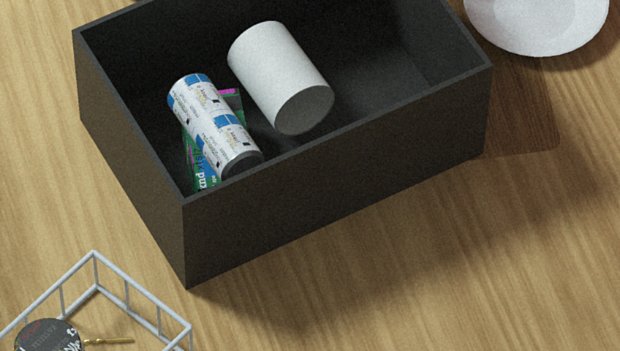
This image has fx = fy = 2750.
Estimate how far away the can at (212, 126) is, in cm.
304.3
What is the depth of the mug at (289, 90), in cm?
310.3
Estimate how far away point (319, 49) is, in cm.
318.7
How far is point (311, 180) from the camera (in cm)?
296.1
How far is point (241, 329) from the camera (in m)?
2.980
